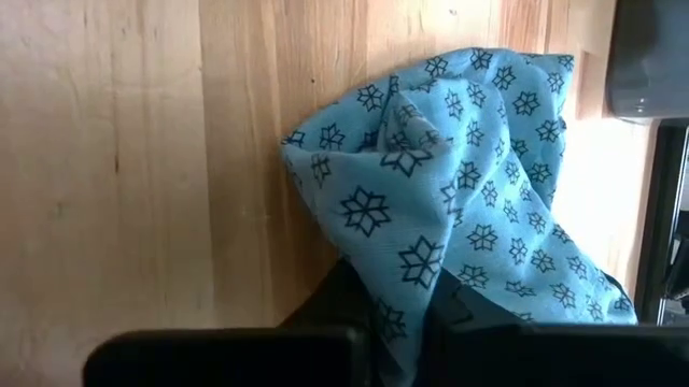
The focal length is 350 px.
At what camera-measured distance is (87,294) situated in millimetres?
81

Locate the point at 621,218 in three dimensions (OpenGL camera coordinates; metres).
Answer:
(0.238, -0.021, -0.307)

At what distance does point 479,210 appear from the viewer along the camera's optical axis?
12.4 cm

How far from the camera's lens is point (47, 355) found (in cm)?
7.8

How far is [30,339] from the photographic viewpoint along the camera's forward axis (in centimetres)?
7.6

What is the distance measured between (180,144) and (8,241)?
39 millimetres

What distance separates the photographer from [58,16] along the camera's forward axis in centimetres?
7.3

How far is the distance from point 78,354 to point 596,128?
12.08 inches

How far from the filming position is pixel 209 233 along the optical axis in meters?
0.097

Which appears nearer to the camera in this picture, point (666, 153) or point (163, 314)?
point (163, 314)

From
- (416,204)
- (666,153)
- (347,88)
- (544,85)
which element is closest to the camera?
(416,204)

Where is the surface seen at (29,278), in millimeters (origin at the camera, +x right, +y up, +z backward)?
(-70, -18, -75)

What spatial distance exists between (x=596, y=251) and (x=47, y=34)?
1.125ft

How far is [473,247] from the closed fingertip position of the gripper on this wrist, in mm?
33

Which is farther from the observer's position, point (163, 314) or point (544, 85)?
point (544, 85)

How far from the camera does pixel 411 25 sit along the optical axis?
131 mm

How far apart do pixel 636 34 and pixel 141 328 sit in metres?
0.311

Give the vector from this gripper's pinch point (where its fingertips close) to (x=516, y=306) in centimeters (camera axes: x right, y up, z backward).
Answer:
(4.5, -1.9, -0.9)

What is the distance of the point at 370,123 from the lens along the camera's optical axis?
0.347 ft

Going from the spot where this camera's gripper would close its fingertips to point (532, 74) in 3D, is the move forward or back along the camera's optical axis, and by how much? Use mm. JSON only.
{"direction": "forward", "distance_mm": 28}

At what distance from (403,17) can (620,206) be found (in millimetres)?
286

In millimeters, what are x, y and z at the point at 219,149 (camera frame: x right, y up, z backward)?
(-36, 12, -95)

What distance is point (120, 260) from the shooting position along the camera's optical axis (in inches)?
3.33

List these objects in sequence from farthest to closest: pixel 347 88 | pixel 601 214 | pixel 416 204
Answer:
1. pixel 601 214
2. pixel 347 88
3. pixel 416 204

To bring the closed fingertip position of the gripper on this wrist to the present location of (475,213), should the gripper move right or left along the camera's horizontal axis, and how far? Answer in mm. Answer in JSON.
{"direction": "right", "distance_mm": 33}

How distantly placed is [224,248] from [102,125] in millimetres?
43

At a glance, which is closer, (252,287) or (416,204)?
(416,204)
